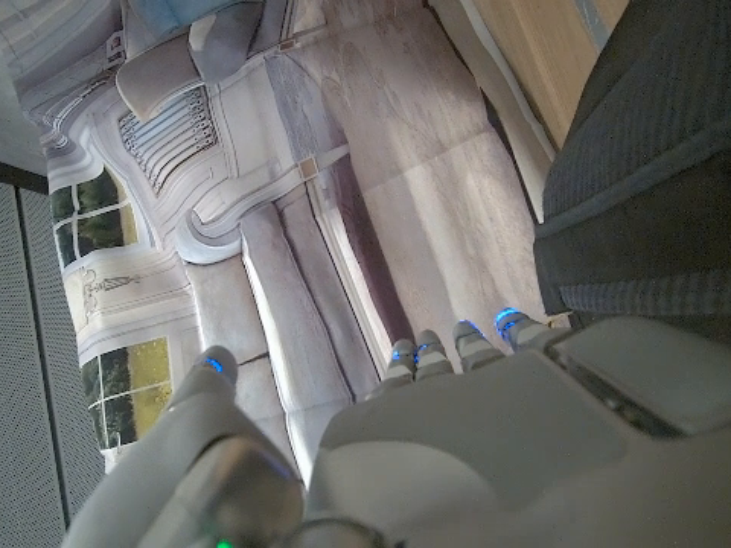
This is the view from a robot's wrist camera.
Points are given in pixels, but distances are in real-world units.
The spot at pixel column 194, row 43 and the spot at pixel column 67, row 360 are 1187 millimetres apart.
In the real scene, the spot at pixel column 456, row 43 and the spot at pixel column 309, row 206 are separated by 270 millimetres, point to point.
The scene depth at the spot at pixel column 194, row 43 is 570 millimetres.
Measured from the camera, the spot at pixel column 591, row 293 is 214 millimetres away.
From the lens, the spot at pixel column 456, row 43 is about 462 millimetres away.
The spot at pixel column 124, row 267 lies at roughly 625 millimetres from the camera.
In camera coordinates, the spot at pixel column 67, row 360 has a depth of 1147 millimetres.
